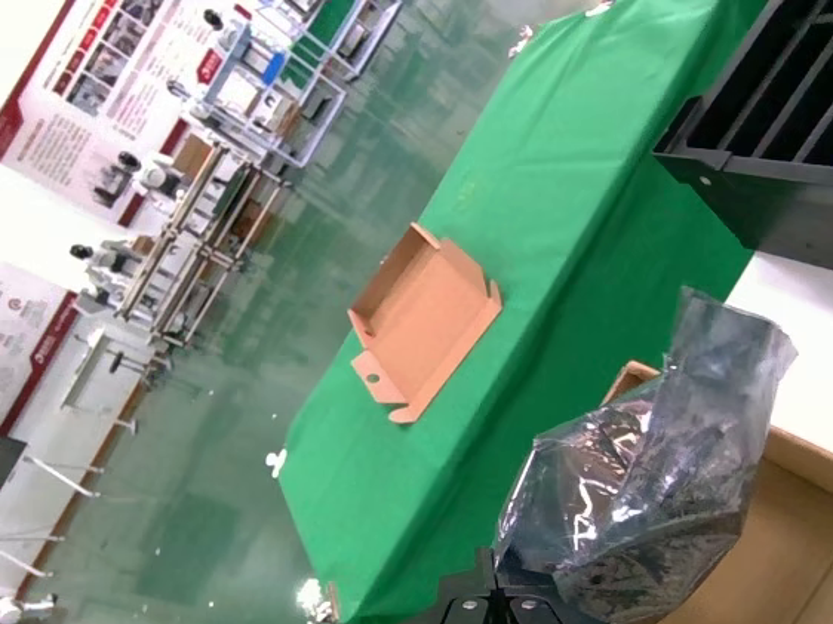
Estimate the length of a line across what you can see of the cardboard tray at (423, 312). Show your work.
Physical size ≈ 29.5 cm
Edges: (366, 385), (466, 255)
Size in the image = √((466 − 366)² + (385 − 255)²) = 164 px
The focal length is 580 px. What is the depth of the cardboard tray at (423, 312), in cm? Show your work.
Depth = focal length × physical size / size in the image = 580 × 29.5 / 164 = 104.3 cm
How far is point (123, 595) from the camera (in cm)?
457.6
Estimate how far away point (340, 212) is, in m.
5.109
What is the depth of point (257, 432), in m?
4.073
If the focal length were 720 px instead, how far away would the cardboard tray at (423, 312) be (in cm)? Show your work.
Depth = focal length × physical size / size in the image = 720 × 29.5 / 164 = 129.5 cm
